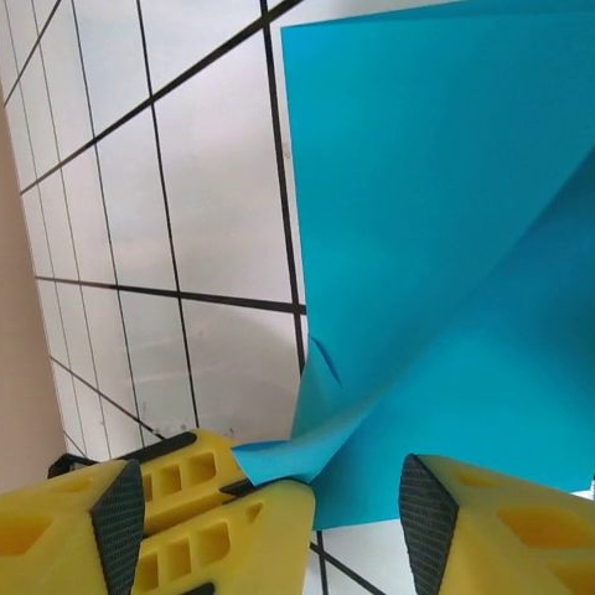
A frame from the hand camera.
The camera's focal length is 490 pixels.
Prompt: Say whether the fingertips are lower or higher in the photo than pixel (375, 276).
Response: In the photo, the fingertips appear lower than pixel (375, 276).

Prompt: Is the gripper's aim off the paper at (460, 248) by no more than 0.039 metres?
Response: No.

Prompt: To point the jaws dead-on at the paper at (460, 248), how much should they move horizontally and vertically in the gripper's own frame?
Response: It's 4.6 centimetres to the right and 3.1 centimetres up in the gripper's frame.

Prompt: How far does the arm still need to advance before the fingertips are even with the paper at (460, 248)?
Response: Roughly 4.5 centimetres ahead of the tips.

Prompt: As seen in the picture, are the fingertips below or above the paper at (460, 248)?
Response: In the picture, the fingertips are below the paper at (460, 248).

